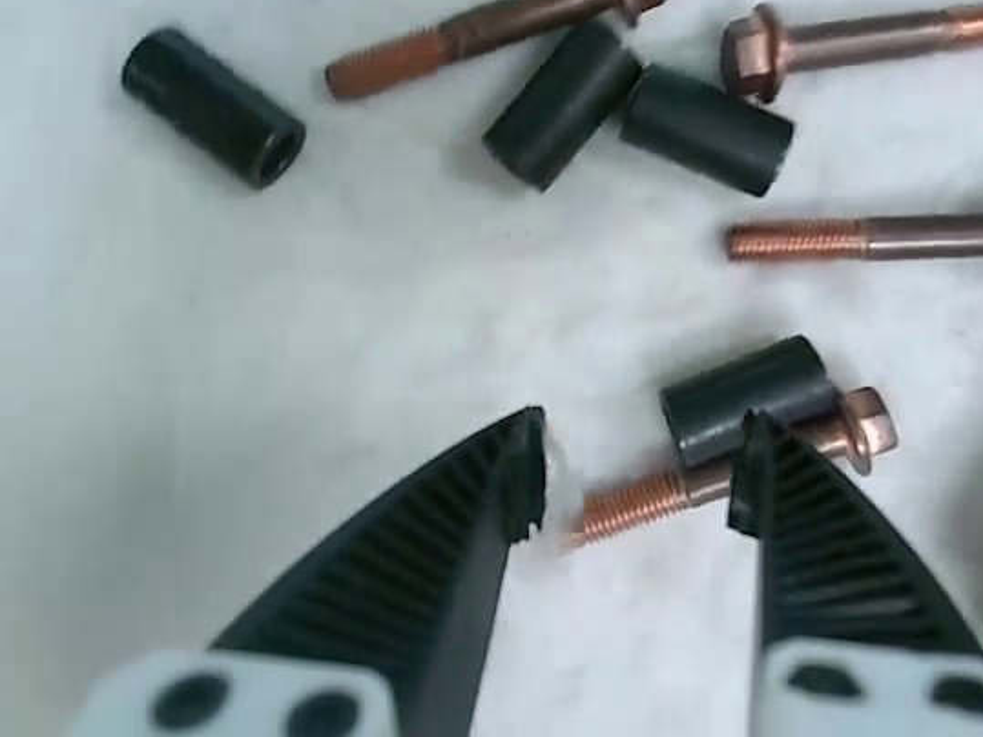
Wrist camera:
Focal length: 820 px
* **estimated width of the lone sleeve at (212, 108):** 16 mm
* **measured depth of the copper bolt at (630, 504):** 178 mm
